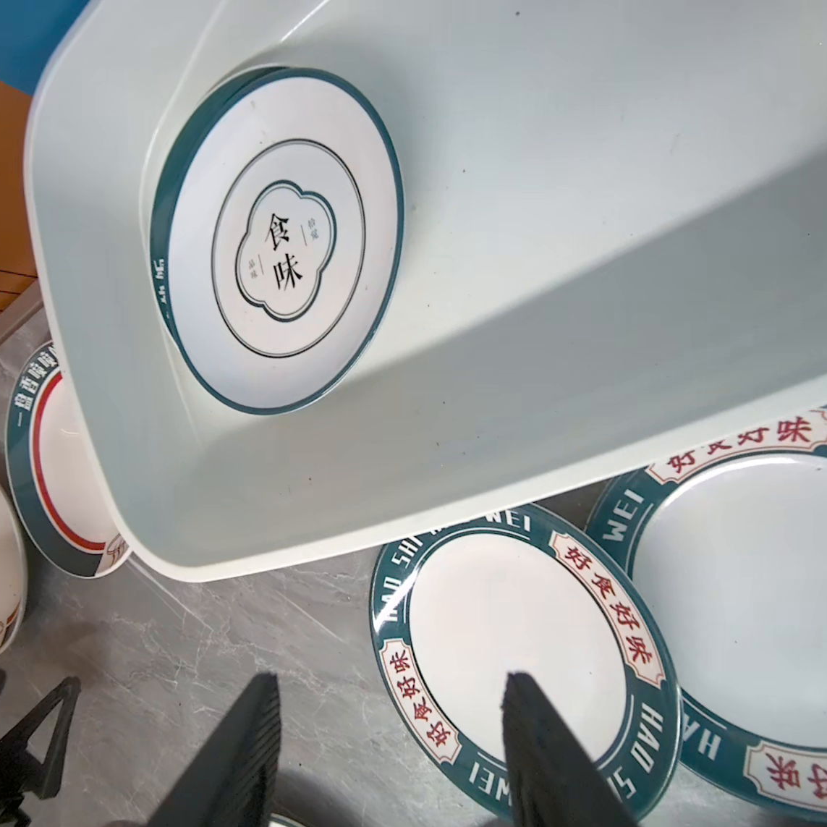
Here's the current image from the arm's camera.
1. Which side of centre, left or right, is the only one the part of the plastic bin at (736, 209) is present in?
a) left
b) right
b
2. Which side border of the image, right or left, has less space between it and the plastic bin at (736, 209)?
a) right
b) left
a
